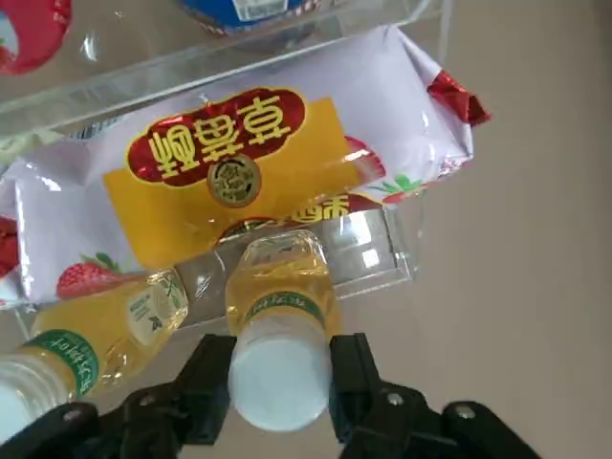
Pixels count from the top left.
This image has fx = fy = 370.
Check if the spot at pixel column 54, row 439 is closer to camera than the spot at pixel column 224, row 369. Return a boolean.
=> true
how far away is the spot at pixel column 26, row 257 from the spot at pixel column 60, row 32
=> 8.1 centimetres
Find the pink strawberry snack packet and give the pixel.
=> column 238, row 182
